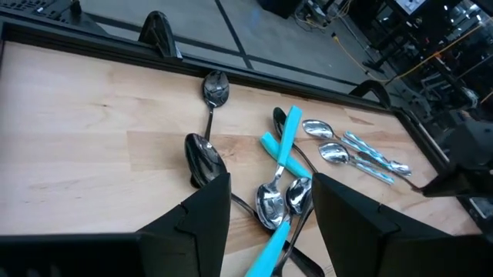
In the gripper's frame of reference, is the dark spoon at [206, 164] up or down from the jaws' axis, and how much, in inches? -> 1.8 inches down
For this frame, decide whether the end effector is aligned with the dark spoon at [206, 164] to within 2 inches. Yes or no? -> no
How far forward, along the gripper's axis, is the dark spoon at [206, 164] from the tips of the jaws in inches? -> 4.6 inches
